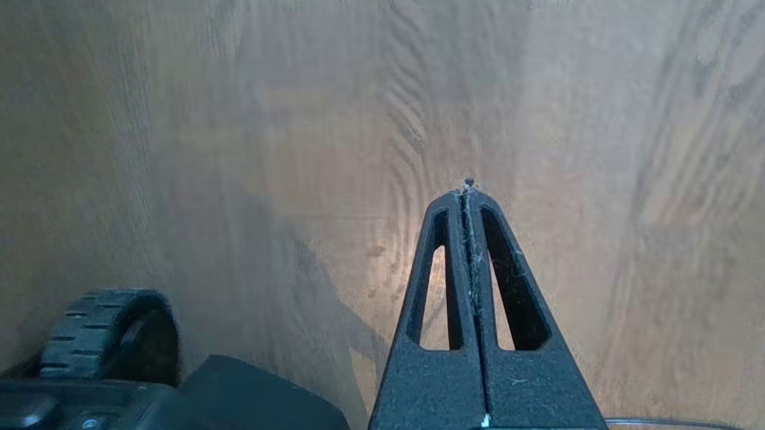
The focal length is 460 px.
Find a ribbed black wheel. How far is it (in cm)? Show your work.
Pixel: (112, 341)
Endpoints: (53, 331), (177, 338)
Apparent size = √((177 − 53)² + (338 − 331)²) = 124 px
Physical size ≈ 12.1 cm
Depth = focal length × physical size / apparent size = 460 × 12.1 / 124 = 44.9 cm
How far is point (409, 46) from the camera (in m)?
0.405
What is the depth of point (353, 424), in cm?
59.7
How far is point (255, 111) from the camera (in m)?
0.437
